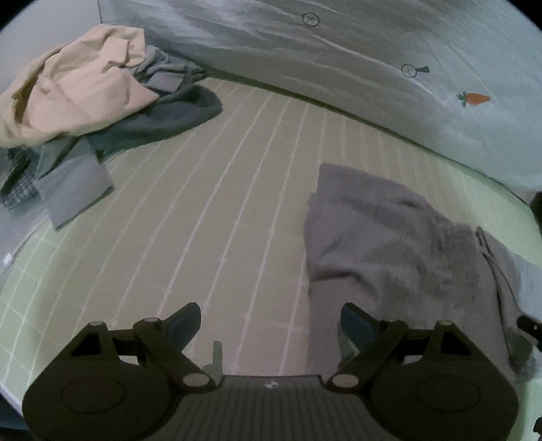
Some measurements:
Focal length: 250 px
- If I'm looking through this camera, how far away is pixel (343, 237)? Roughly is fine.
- 10 in.
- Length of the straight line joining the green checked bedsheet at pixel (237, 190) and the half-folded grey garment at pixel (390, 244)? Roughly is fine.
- 7 in.
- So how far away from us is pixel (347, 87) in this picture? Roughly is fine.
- 15 in.
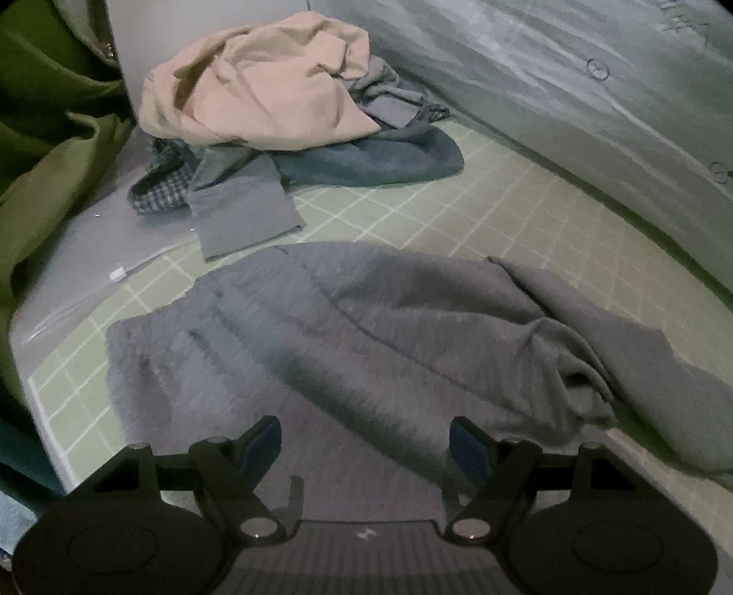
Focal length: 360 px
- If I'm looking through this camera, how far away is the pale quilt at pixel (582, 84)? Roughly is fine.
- 13 in.
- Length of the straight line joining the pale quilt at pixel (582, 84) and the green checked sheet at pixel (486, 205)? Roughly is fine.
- 9 in.
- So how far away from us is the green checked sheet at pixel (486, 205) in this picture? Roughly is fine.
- 15 in.
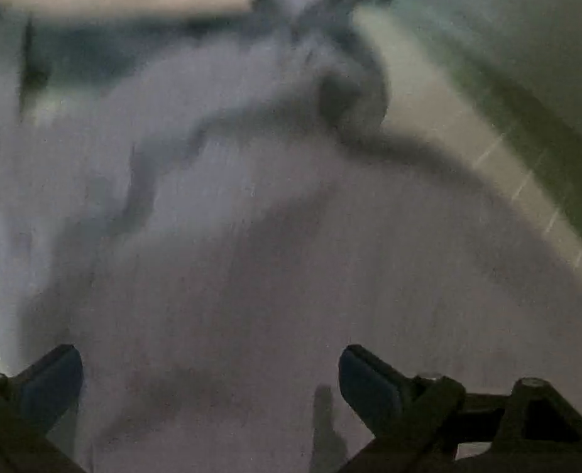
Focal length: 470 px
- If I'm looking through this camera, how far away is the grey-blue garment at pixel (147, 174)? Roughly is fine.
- 7 in.
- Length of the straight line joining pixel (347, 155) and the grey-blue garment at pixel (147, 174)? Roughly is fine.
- 4 in.
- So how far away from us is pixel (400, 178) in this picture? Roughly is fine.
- 9 in.
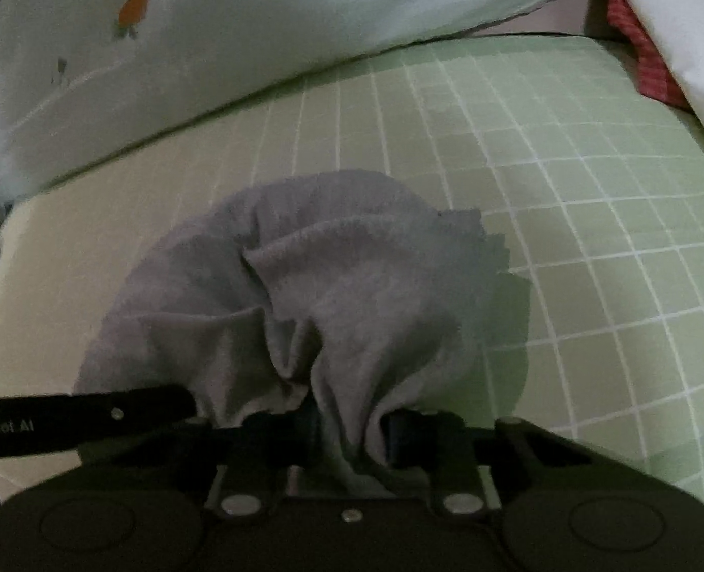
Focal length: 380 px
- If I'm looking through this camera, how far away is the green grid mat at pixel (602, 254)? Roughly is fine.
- 8 in.
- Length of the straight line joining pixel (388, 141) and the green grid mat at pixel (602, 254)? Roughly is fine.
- 7 in.
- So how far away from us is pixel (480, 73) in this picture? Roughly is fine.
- 13 in.
